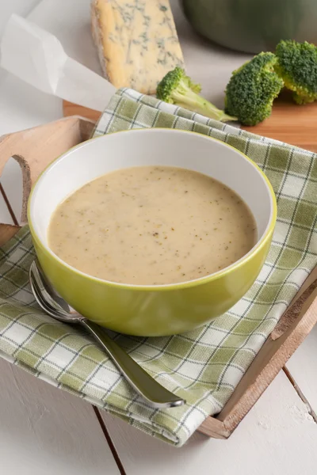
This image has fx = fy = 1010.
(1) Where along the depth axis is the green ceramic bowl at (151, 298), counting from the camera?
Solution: 0.561 metres.
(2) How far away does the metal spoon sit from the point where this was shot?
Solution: 0.599 metres.
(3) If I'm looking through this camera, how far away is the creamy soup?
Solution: 0.616 metres.
